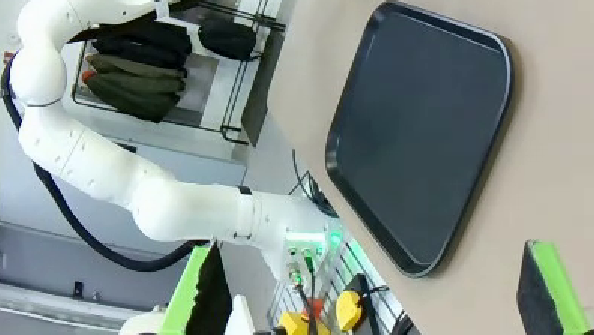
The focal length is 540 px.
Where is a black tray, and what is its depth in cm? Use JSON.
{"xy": [420, 116], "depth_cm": 61.5}
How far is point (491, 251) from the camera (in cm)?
46.5
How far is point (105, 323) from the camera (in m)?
3.48
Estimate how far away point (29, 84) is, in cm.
76.9
